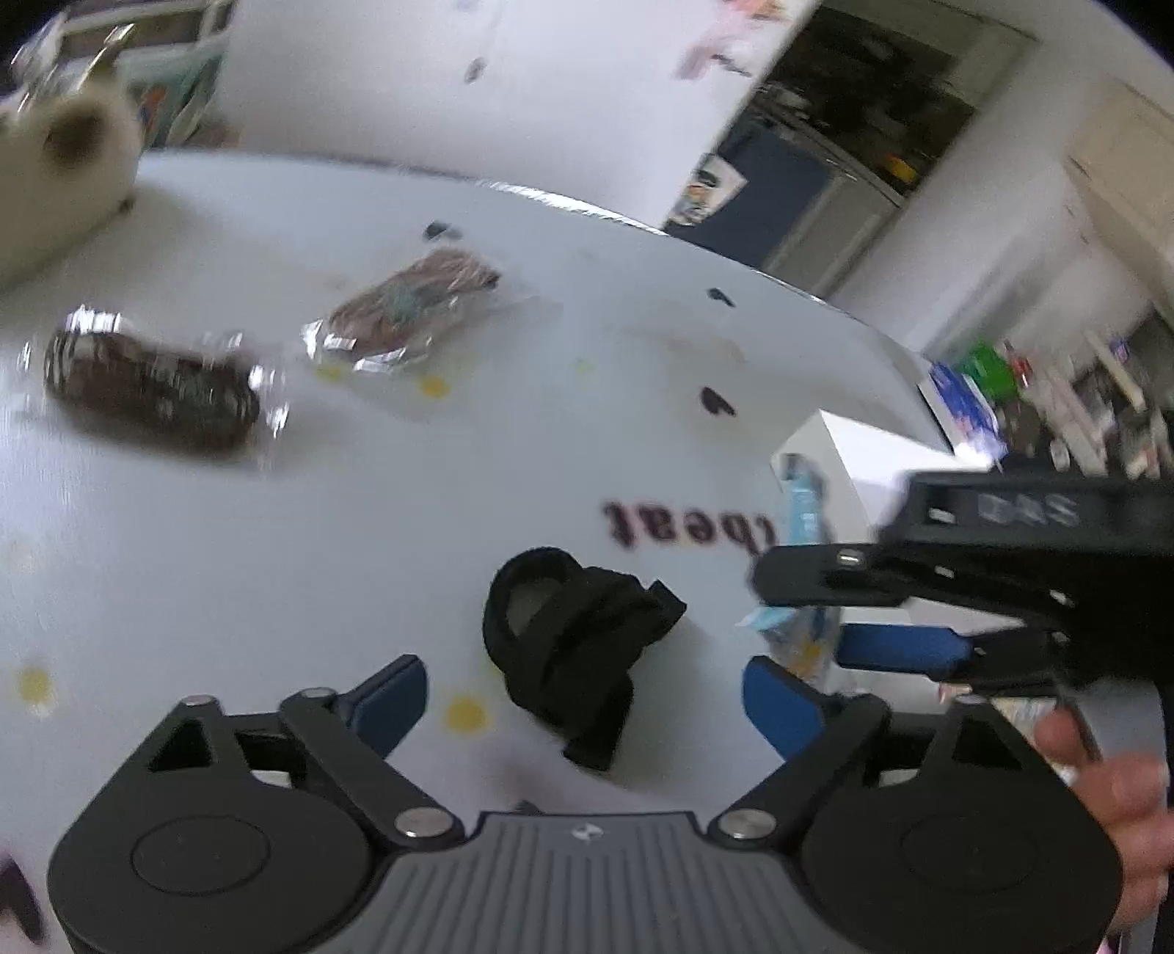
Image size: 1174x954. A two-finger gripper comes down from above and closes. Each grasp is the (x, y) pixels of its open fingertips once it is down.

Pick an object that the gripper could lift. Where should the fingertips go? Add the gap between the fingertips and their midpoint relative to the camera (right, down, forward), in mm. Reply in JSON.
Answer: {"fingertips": [[451, 665], [673, 631]], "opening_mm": 89, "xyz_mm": [-4, 39, 190]}

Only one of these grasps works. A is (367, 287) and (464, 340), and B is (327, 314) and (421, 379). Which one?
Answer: A

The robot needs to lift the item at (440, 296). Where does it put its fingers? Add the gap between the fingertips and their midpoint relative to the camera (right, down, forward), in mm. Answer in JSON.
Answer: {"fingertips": [[375, 280], [469, 338]], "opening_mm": 71, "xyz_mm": [-92, -128, 277]}

